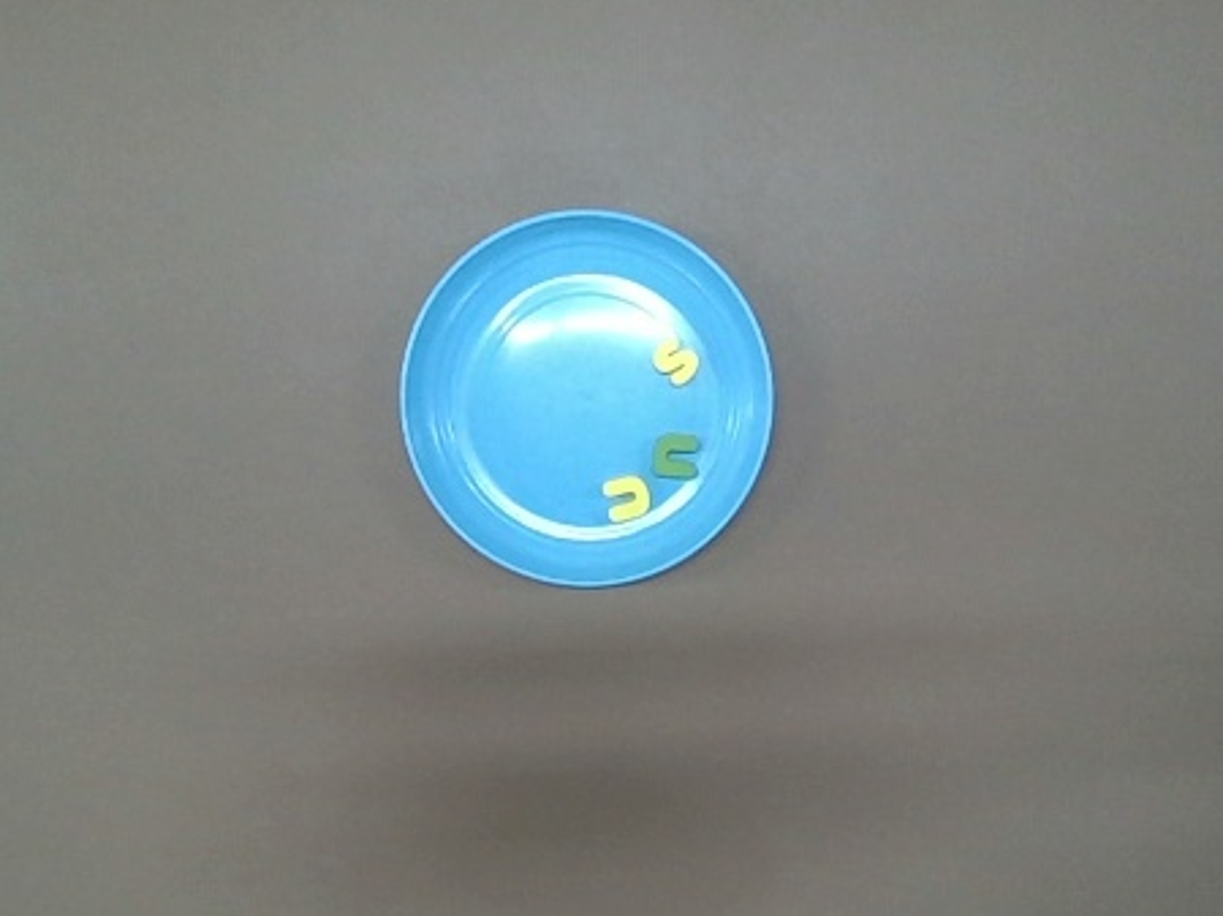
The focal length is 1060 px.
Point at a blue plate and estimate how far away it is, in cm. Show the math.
Position in the image: (588, 371)
Endpoints: (588, 213), (588, 585)
Size in pixels = 585 - 213 = 372 px
Actual size ≈ 19.7 cm
Distance = focal length * actual size / size in pixels = 1060 * 19.7 / 372 = 56.1 cm
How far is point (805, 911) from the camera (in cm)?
62.7
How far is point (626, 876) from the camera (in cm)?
62.5
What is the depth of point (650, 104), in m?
0.554
